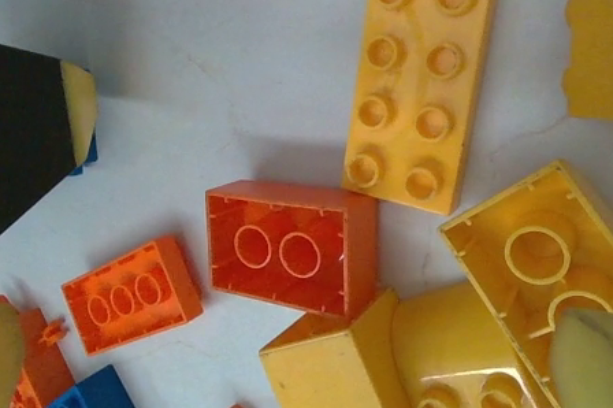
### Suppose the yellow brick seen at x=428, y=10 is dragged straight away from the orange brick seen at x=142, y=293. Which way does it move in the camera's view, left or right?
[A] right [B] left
[A] right

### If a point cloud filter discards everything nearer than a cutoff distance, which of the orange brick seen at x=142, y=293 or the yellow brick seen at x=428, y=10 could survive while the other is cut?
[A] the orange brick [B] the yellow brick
[A] the orange brick

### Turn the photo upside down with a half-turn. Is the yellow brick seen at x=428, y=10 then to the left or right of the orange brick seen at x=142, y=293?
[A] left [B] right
[A] left

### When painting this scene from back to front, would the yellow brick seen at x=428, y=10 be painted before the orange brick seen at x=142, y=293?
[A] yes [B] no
[B] no

